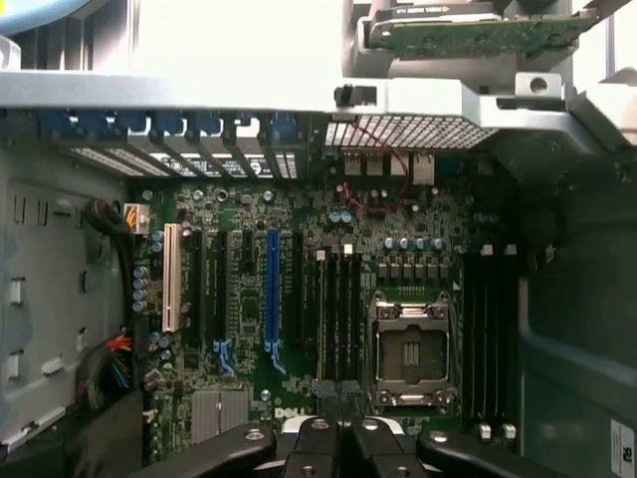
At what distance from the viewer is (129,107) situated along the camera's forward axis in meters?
0.18

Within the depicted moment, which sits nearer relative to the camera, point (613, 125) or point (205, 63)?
point (613, 125)

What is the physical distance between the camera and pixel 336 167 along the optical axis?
1.076 ft

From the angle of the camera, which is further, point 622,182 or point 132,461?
point 132,461

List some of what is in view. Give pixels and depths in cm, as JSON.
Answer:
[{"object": "motherboard", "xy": [300, 210], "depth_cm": 33.0}, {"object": "CPU socket", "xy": [410, 350], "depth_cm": 32.7}, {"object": "ram", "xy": [468, 36], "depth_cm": 29.0}]

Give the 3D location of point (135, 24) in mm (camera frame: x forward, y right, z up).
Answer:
(344, -161, 195)

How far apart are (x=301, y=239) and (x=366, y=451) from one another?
23.9cm

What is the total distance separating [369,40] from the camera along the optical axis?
11.84 inches

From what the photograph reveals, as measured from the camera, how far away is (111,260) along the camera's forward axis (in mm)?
305

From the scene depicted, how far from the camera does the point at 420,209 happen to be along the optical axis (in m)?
0.33

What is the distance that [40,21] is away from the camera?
12.14 inches

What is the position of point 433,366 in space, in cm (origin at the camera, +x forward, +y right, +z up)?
(32.7, 9.7, -10.3)

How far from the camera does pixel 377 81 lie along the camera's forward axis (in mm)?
181

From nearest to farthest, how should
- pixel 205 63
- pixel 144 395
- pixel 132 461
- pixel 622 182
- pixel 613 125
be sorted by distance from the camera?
pixel 613 125 < pixel 622 182 < pixel 132 461 < pixel 144 395 < pixel 205 63

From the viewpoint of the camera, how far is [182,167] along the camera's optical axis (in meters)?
0.29

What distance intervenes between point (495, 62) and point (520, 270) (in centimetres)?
18.5

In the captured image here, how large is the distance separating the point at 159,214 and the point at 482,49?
29.7cm

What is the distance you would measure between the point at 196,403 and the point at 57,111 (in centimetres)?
23.2
